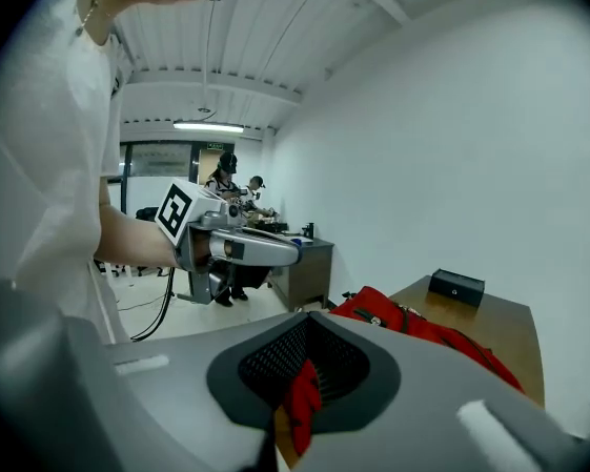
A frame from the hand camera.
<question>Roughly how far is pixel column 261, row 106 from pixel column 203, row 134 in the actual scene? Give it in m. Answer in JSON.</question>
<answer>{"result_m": 1.58}</answer>
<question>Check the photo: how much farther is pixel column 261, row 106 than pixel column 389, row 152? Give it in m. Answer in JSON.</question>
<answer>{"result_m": 1.38}</answer>
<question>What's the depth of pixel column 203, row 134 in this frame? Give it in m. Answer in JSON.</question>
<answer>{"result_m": 2.93}</answer>
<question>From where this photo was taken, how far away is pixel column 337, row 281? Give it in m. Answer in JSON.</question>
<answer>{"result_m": 1.46}</answer>
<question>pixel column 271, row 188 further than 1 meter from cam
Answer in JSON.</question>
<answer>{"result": true}</answer>
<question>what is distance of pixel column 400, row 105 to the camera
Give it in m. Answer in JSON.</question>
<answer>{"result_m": 0.75}</answer>
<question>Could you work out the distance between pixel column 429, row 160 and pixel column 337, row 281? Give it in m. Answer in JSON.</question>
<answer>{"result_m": 1.23}</answer>
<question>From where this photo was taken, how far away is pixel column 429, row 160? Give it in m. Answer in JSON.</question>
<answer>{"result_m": 0.66}</answer>
